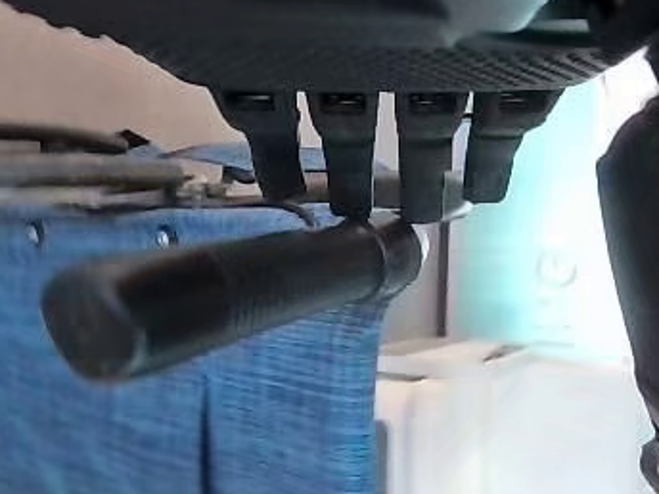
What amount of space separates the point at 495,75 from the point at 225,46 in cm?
3.6

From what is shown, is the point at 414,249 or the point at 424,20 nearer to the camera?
the point at 424,20

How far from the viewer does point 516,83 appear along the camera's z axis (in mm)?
81

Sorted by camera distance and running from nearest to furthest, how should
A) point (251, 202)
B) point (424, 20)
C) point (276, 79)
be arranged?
point (424, 20)
point (276, 79)
point (251, 202)

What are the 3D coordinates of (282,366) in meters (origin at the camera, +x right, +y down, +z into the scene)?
(-0.022, 0.056, 0.273)

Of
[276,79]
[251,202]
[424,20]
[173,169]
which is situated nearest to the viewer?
[424,20]

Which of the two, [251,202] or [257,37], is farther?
[251,202]

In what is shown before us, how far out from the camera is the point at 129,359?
0.401ft

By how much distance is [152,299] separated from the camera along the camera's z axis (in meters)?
0.12

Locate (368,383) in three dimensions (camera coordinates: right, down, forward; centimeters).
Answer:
(1.8, 6.0, 25.2)

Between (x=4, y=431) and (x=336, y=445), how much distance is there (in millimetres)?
275

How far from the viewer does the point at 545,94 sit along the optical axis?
0.349ft

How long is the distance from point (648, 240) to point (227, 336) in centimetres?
9.9

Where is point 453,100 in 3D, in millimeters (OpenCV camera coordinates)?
(24, -28, 110)

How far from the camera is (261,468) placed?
28.7 centimetres

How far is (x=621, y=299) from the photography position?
6.9 centimetres

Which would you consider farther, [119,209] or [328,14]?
[119,209]

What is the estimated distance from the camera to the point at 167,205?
0.40m

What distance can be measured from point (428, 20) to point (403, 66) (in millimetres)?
19

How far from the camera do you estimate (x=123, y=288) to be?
125mm

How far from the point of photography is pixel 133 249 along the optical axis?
13.96 inches

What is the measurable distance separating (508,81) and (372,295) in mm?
107

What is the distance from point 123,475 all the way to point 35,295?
0.406 feet
